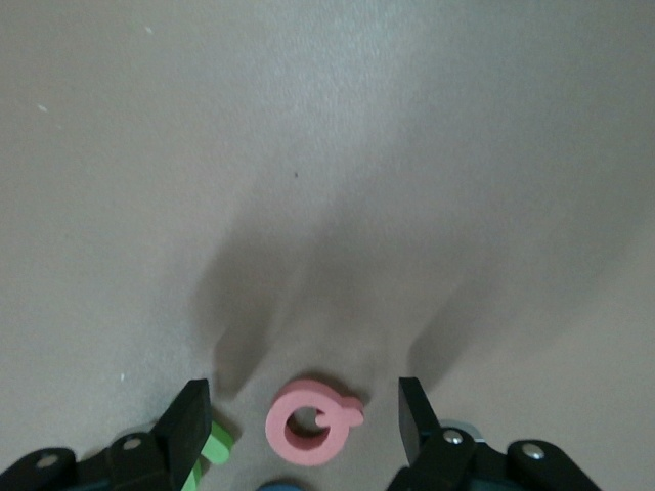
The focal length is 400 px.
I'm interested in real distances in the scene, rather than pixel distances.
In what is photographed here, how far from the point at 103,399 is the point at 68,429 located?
2.1 centimetres

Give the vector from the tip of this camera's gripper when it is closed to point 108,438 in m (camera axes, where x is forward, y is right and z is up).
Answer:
(0.000, -0.082, -0.020)

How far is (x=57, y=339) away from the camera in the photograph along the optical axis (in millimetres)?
158

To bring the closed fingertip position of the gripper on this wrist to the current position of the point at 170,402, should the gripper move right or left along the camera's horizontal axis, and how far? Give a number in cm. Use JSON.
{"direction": "left", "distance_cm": 5.5}

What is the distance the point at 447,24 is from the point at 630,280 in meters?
0.12

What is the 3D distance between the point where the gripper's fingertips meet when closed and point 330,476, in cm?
3.9

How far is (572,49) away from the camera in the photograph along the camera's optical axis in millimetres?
142

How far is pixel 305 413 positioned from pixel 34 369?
0.11 meters

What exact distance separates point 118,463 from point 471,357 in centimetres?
12.5

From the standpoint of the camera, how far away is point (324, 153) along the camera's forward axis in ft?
0.48

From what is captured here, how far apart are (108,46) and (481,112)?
138 millimetres

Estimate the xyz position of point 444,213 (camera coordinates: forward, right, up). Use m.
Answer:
(0.150, 0.043, 0.013)

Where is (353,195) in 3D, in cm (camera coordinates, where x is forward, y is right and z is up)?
(14.9, 0.9, 1.9)

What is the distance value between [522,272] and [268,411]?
0.379ft

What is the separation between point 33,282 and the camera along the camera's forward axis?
0.508ft

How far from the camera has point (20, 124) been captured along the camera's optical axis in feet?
0.48

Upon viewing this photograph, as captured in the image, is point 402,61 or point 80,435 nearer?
point 402,61

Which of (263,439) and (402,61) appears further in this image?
(263,439)

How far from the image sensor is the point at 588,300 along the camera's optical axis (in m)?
0.15

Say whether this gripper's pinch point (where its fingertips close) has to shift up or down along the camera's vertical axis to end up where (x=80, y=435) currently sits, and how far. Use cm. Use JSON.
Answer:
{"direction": "down", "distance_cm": 1.9}

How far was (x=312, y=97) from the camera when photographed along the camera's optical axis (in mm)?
145

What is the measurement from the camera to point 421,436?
11.5 centimetres

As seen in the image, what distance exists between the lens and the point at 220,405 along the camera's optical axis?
0.16 meters

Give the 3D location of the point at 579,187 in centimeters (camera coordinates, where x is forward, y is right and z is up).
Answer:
(14.8, 9.4, 2.2)
